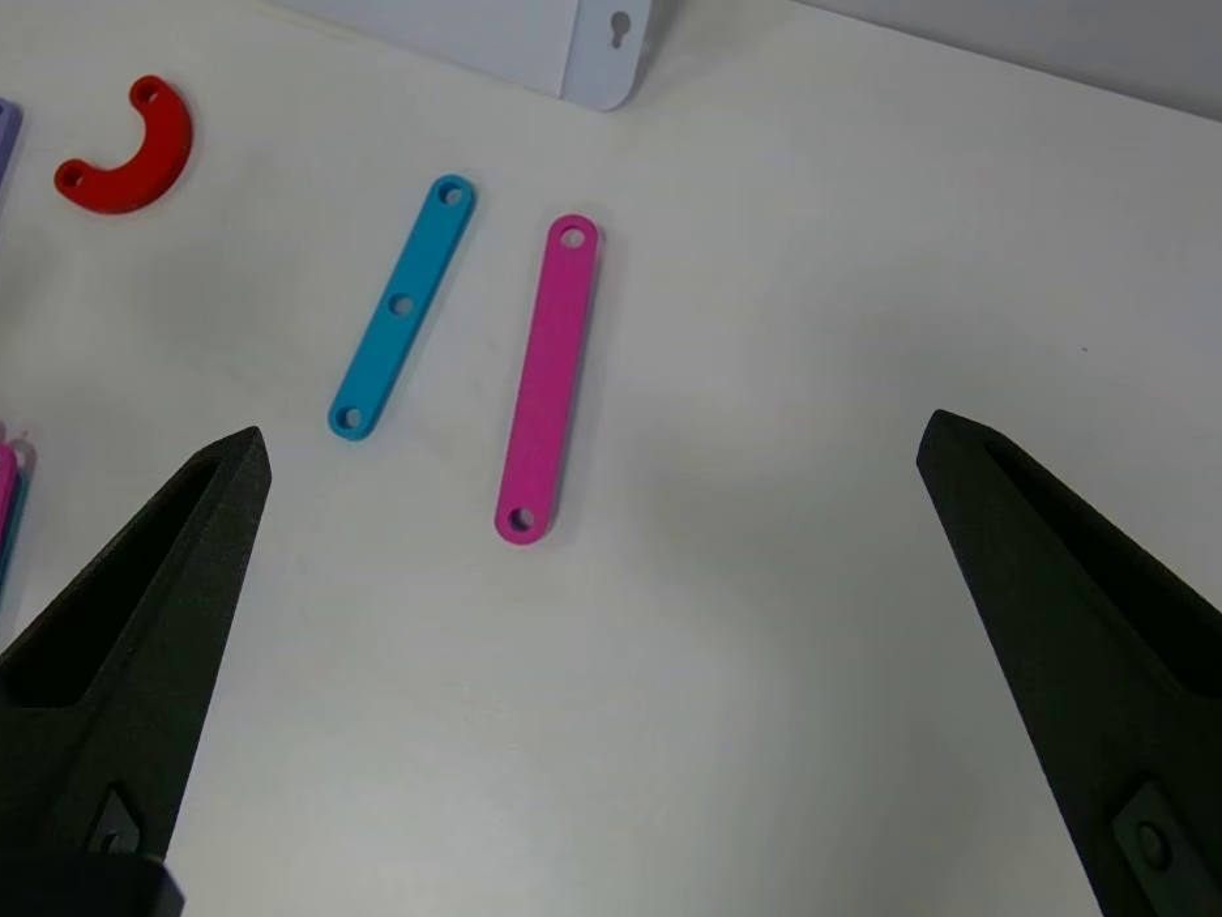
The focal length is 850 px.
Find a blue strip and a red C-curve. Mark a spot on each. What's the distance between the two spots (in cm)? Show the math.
Blue strip: at (434, 239), depth ≈ 35.1 cm
Red C-curve: at (109, 191), depth ≈ 37.7 cm
Gap in the image plane ≈ 15.1 cm
Depth gap = 37.7 - 35.1 = 2.6 cm
Distance = √(gap in the image plane² + depth gap²) = √(15.1² + 2.6²) = 15.3 cm
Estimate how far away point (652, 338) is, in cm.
33.9
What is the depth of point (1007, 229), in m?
0.33
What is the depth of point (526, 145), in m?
0.36
